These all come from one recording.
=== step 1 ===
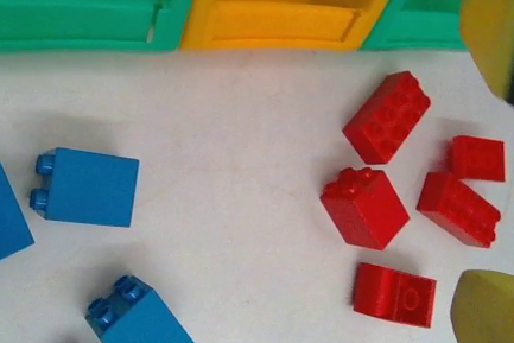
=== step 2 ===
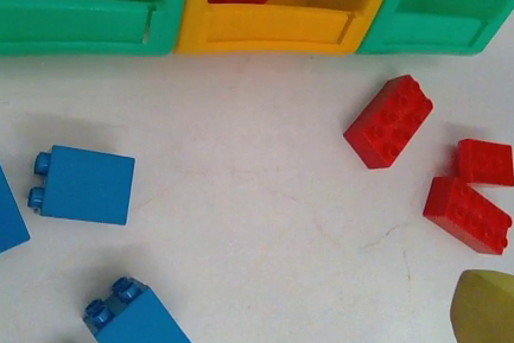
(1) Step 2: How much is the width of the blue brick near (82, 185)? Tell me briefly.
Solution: Around 3.8 cm, I'd say.
